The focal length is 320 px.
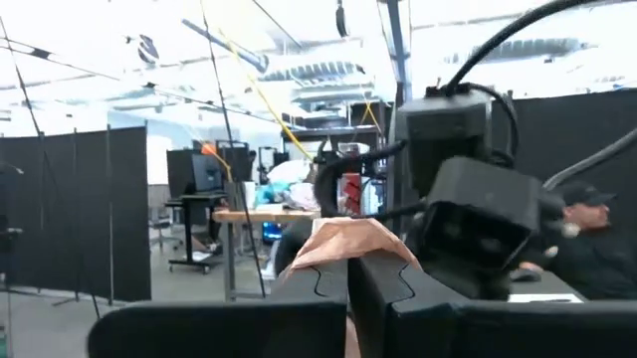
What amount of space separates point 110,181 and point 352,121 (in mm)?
3482

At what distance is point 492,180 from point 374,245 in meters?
0.097

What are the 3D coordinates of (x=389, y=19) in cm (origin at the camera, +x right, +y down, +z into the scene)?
(49.7, -117.7, 231.2)

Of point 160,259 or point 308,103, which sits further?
point 308,103

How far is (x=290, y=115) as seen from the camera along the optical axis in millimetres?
5360

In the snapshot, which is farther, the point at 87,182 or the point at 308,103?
the point at 308,103

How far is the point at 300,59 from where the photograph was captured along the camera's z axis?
476.9 cm

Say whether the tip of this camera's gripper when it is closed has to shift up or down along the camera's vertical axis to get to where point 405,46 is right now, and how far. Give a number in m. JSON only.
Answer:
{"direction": "up", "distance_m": 1.221}

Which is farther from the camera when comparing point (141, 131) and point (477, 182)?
point (141, 131)

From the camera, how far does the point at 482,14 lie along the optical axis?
13.227 ft

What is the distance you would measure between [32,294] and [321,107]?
438.4 cm

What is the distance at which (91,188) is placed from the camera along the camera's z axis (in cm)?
319.8

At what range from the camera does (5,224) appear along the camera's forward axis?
6.423 ft

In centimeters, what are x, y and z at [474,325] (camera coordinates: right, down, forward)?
(1.7, 1.6, 3.6)

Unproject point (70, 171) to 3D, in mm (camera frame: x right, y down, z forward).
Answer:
(-2564, -111, 3260)

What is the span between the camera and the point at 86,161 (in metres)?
3.209

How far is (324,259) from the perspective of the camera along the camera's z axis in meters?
0.076

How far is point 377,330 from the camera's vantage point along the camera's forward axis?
6.9cm

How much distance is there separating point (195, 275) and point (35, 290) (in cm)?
159.9

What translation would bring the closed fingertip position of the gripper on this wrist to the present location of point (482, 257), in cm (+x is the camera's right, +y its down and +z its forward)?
(7.3, 1.9, 5.5)

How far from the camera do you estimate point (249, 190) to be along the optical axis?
101.92 inches

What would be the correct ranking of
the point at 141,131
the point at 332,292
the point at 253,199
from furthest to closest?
the point at 141,131 → the point at 253,199 → the point at 332,292

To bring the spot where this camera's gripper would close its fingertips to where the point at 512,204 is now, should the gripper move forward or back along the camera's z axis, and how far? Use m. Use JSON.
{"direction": "forward", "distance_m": 0.035}

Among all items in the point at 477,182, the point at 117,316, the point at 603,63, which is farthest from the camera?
the point at 603,63

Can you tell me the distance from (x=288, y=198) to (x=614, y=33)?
4617 mm

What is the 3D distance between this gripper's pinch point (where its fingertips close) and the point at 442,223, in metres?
0.072

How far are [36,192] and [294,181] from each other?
9.429 ft
